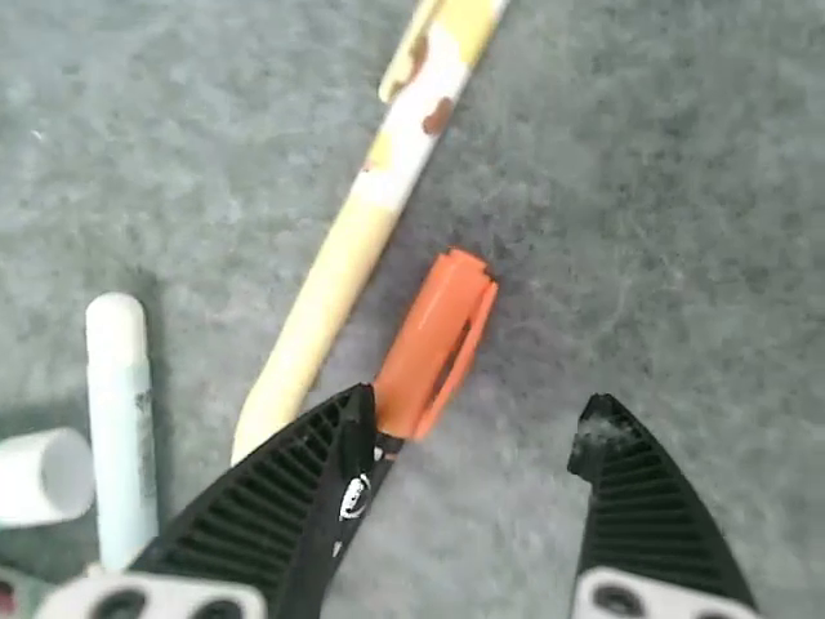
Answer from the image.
Side to side, the width of the orange-capped pen at pixel (438, 338) is about 17 millimetres.
Based on the photo, the length of the orange-capped pen at pixel (438, 338) is estimated at 43 millimetres.
From the look of it, the spotted yellow pen at pixel (368, 206) is 123 millimetres from the camera.
The distance of the orange-capped pen at pixel (438, 338) from the spotted yellow pen at pixel (368, 206) is about 32 millimetres.
